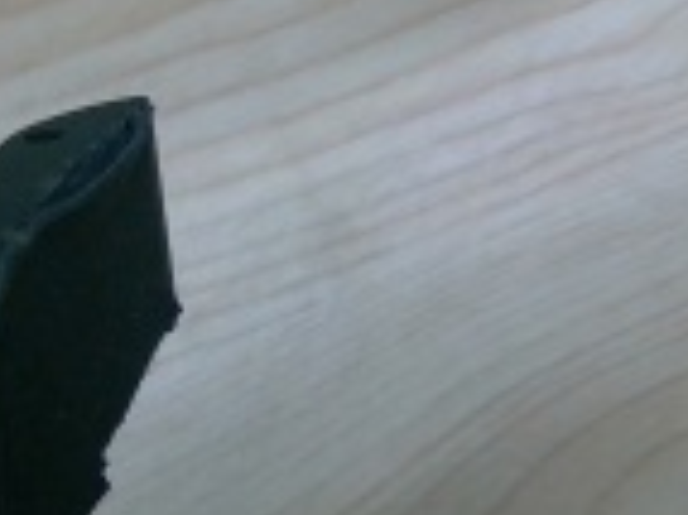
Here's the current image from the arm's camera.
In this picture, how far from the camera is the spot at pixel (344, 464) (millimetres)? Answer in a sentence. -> Seen from the camera, the spot at pixel (344, 464) lies at a depth of 135 mm.
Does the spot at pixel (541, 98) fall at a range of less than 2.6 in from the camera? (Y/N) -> N.
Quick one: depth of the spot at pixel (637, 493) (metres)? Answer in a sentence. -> Relative to the camera, the spot at pixel (637, 493) sits at a depth of 0.130 m.
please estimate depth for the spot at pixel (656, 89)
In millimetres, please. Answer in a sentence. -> Looking through the camera, the spot at pixel (656, 89) is about 155 mm away.
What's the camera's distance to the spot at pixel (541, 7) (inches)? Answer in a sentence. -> Measured from the camera, the spot at pixel (541, 7) is 6.4 in away.
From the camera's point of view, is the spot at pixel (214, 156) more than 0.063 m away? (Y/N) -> Y.
